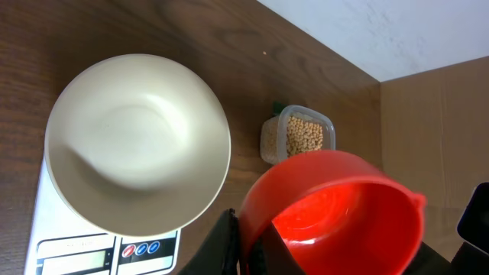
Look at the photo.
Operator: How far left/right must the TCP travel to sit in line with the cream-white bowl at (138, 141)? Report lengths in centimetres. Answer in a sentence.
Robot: The off-center distance of the cream-white bowl at (138, 141) from the gripper centerline is 12 centimetres to the left.
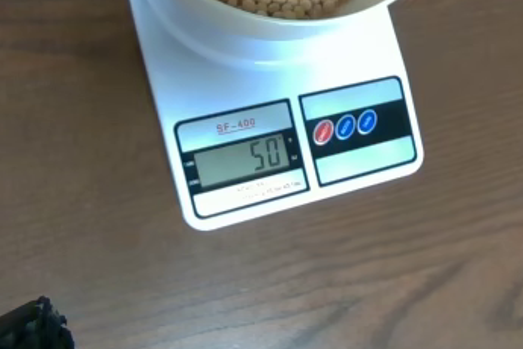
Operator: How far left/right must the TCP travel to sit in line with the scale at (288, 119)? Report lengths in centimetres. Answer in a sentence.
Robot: The off-center distance of the scale at (288, 119) from the gripper centerline is 1 centimetre to the left.
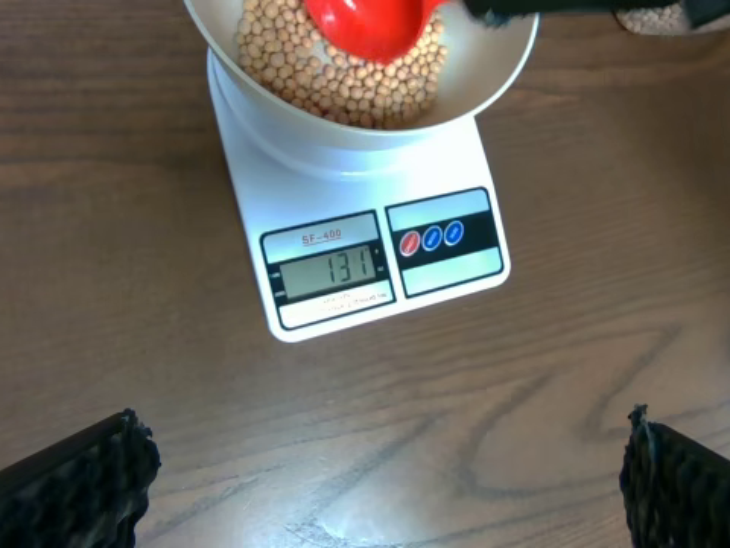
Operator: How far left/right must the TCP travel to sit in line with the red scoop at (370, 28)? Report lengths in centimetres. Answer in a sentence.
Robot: The off-center distance of the red scoop at (370, 28) from the gripper centerline is 1 centimetre to the left.
